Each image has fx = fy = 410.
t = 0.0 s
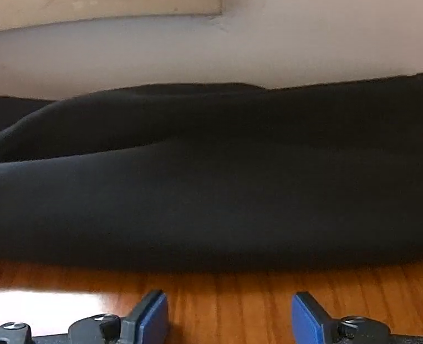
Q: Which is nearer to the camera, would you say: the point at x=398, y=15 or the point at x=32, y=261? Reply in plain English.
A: It looks like the point at x=32, y=261 is nearer.
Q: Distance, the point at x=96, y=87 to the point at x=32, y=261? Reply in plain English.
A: Best guess: 22.8 cm.
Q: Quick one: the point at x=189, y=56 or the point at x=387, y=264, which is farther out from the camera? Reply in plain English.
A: The point at x=189, y=56, by depth.
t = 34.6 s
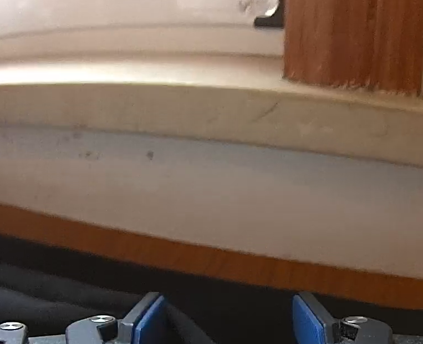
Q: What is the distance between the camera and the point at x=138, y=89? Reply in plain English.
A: It's roughly 22.6 cm from the lens.
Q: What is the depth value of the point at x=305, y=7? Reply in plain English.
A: 20.1 cm from the camera.
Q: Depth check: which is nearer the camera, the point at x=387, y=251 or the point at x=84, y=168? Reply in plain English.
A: The point at x=387, y=251.
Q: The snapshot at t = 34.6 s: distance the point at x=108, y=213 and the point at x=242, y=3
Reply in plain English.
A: The distance is about 19.0 cm.
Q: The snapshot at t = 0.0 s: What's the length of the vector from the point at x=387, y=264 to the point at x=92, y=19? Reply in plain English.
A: The distance is about 30.6 cm.
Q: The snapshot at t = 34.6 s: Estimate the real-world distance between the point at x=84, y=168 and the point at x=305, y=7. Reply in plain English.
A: Close to 18.3 cm.
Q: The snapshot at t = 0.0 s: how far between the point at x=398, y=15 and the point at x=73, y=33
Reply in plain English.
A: ~29.4 cm
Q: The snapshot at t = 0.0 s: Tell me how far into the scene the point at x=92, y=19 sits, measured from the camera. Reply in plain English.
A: About 34.2 cm from the camera.
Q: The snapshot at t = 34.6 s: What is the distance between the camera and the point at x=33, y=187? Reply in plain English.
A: Its depth is about 31.1 cm.
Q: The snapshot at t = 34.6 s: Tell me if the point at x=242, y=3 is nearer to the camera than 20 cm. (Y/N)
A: N.
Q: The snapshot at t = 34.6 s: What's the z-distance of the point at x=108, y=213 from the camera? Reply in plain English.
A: Approximately 29.5 cm.
